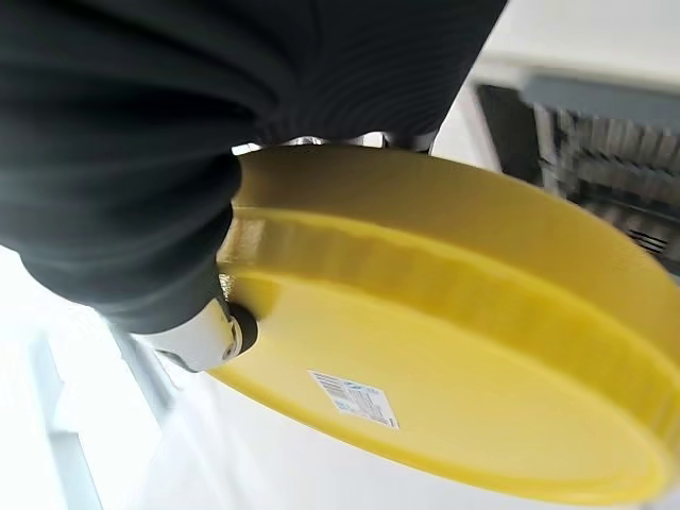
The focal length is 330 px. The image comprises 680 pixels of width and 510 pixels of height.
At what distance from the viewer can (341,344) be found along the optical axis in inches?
6.04

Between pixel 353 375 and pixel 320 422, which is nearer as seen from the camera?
pixel 353 375

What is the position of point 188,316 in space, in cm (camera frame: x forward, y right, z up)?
(9.0, -3.6, -1.2)

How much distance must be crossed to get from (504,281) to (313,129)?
0.06m

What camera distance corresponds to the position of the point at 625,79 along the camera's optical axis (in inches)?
8.23

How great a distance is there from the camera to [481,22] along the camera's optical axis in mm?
65

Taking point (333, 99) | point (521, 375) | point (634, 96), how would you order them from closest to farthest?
1. point (333, 99)
2. point (521, 375)
3. point (634, 96)

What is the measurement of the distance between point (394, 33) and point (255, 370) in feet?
0.67

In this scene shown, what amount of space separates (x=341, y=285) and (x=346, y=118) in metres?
0.04

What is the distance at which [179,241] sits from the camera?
0.07 metres

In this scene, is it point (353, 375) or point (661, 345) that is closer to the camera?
point (661, 345)

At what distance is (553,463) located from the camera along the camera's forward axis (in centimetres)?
17.5

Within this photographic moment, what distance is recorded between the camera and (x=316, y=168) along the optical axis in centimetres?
9.4

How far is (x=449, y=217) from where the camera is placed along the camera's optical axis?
0.08 metres

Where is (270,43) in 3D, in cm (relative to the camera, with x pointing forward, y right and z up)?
(5.5, -0.9, 3.7)

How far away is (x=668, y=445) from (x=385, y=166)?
0.10 meters

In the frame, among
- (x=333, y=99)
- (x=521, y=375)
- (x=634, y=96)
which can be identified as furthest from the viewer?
(x=634, y=96)

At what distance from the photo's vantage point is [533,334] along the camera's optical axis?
0.08 m

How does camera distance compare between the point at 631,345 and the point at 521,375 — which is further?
the point at 521,375

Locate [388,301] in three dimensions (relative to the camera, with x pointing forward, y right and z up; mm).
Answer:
(82, 16, -7)

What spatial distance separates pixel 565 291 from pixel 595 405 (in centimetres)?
3.0

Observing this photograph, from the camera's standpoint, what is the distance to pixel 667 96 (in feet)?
0.64

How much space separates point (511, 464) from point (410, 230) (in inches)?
7.74
